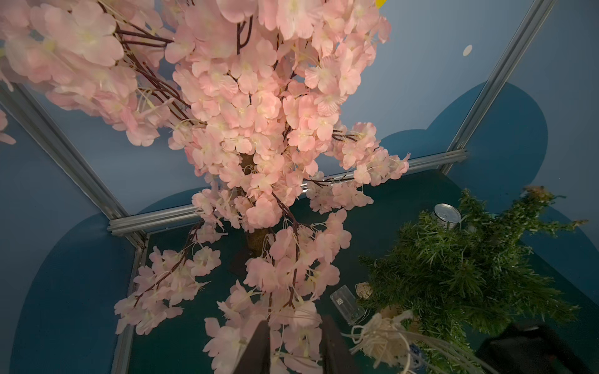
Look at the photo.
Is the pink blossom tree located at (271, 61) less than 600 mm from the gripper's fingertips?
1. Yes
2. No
1
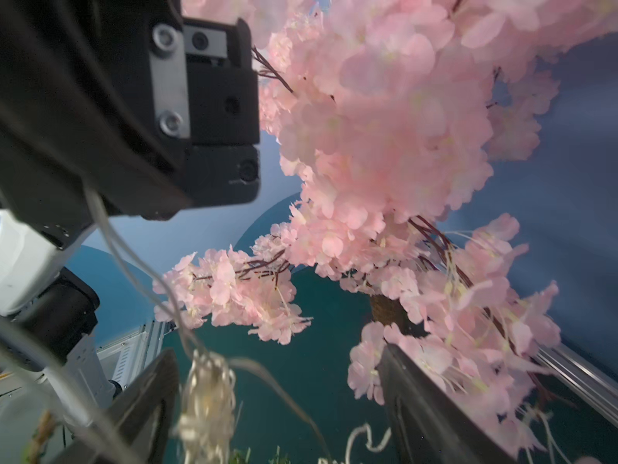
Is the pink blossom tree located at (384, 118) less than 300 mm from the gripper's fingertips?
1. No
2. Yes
2
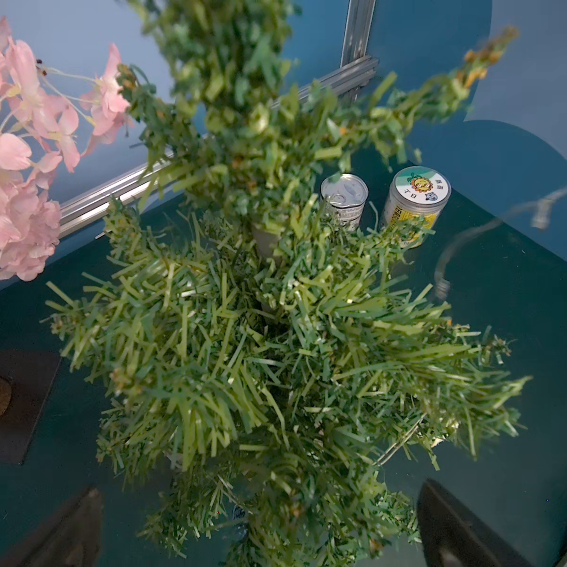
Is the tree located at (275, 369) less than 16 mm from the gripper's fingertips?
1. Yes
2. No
2
